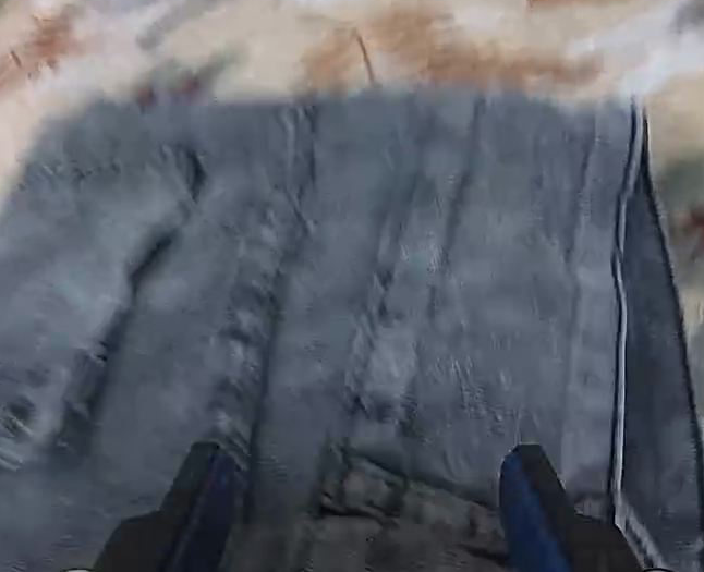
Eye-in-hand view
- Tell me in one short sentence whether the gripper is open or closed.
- The gripper is open.
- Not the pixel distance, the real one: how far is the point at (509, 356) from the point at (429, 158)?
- 65 mm
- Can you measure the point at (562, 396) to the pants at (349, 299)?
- 61 mm
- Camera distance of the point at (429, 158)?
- 194 mm
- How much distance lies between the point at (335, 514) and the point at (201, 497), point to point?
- 49 mm
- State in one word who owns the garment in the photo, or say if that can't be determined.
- Unknown
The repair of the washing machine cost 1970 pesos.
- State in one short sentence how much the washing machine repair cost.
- The repair cost 1970 pesos.
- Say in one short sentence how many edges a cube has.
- A cube has 12 edges.
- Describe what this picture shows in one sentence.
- A wrinkled blue-grey piece of clothing that looks like denim lies on a cream cloth with blurry orange and green patterns, with two dark gripper fingers at the bottom of the view.
